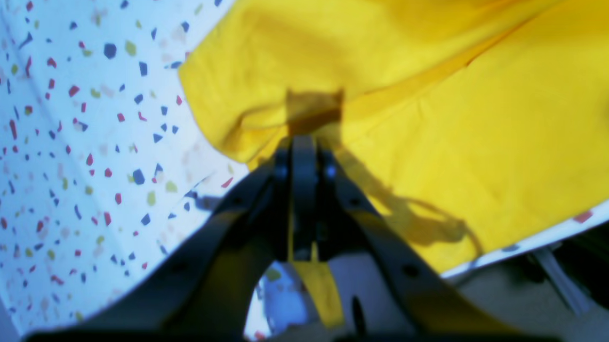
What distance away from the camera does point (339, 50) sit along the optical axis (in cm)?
16.4

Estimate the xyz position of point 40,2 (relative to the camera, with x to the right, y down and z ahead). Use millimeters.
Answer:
(-253, -161, 273)

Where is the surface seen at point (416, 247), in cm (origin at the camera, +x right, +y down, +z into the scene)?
(7.1, 4.9, 18.3)

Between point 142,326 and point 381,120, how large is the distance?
16.8 cm

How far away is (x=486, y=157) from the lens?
0.551 ft

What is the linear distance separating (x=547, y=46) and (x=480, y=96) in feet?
0.128

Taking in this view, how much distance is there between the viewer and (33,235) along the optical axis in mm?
317

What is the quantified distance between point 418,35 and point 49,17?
1.088ft

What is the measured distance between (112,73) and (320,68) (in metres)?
0.202

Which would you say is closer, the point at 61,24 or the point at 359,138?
the point at 359,138

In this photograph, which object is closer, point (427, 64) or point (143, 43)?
point (427, 64)

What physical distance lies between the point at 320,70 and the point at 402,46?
48 millimetres

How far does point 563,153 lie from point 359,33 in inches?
5.05

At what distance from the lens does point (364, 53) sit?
16.5 cm

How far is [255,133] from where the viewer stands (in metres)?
0.202

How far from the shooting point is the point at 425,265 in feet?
0.218

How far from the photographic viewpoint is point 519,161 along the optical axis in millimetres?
163

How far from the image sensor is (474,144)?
0.556ft

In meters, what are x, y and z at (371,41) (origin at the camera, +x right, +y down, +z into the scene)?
(0.037, -0.072, 0.163)

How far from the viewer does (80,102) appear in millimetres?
272

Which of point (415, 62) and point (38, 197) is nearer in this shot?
point (415, 62)
